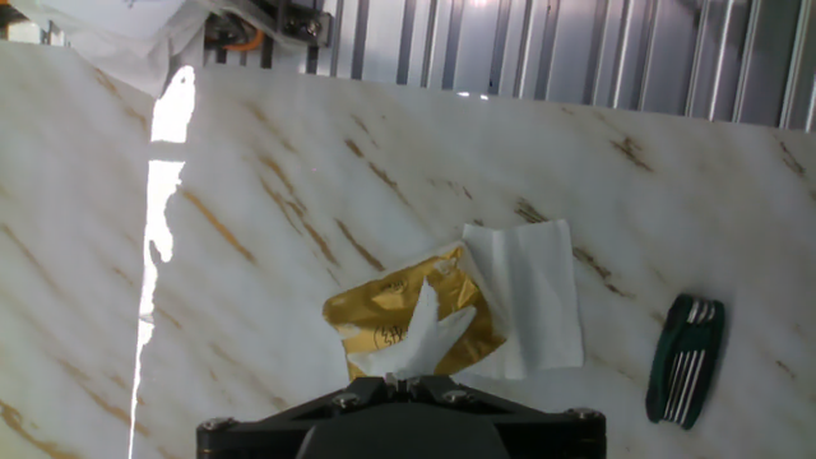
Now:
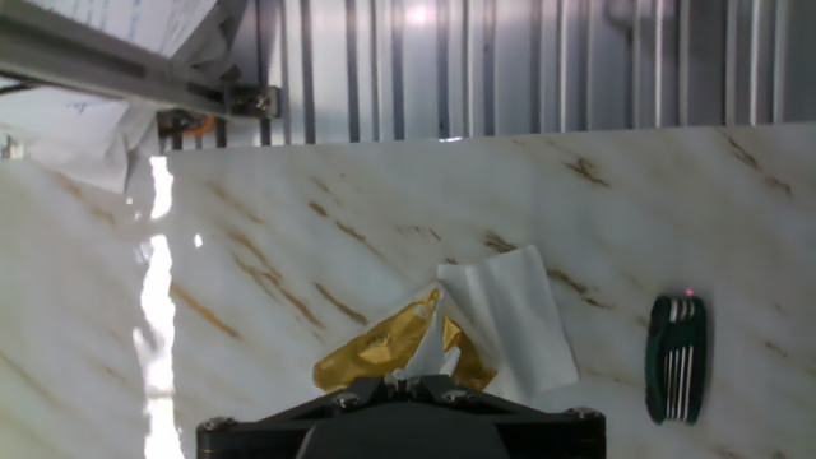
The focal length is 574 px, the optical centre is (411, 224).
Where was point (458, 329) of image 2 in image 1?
[476, 289]
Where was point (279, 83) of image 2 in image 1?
[334, 11]
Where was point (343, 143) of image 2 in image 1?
[390, 84]
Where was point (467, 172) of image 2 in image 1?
[510, 134]
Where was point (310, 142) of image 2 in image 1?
[356, 77]
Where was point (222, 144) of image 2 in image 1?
[266, 65]
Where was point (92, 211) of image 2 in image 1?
[125, 111]
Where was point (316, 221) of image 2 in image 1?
[350, 159]
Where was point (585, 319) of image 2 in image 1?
[602, 302]
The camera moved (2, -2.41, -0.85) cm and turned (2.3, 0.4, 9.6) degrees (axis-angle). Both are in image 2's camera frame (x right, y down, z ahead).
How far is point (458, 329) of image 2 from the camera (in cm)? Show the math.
Same point in image 1: (476, 289)
Lens distortion: small
Without the rotation = (476, 289) rotated by (-2.3, -0.4, -9.6) degrees = (484, 301)
Shift in y = 301 - 329 = -28 px
Pixels from centre = 301 - 224 = 77 px
Depth = (focal length × move down - pixels from centre × move ahead) / shift = (574 × (-2.41) - 77 × (-0.85)) / (-28) = (-1383.34 - (-65.45)) / (-28) = -1317.89 / (-28) = 47.1 cm
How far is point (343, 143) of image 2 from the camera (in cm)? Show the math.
Same point in image 1: (390, 84)
Lens distortion: small
Without the rotation = (390, 84) rotated by (-2.3, -0.4, -9.6) degrees = (365, 114)
Shift in y = 114 - 143 = -29 px
Pixels from centre = 114 - 224 = -110 px
Depth = (focal length × move down - pixels from centre × move ahead) / shift = (574 × (-2.41) - (-110) × (-0.85)) / (-29) = (-1383.34 - 93.5) / (-29) = -1476.84 / (-29) = 50.9 cm
